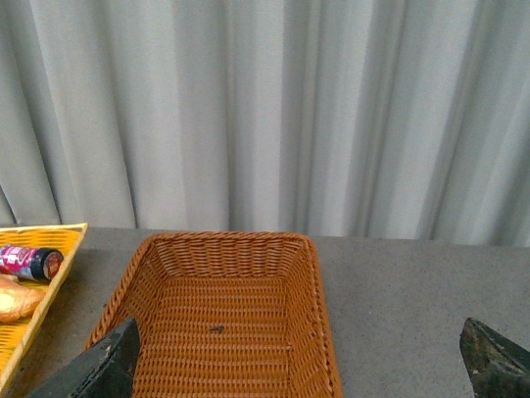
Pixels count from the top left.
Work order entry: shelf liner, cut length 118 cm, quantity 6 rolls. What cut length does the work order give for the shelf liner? 118 cm
does the gripper need to shift right to line up with the brown basket at (311, 324)
(yes/no) yes
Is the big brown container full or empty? It looks empty
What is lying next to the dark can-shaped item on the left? An orange-tan, rounded item lies next to it.
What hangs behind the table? A pale grey curtain
I need the approach-axis distance from the fingertips to the brown basket at (311, 324). Reply in plain English. In the pointing direction, the distance still to close between the jaws and the brown basket at (311, 324) is 9.7 inches.
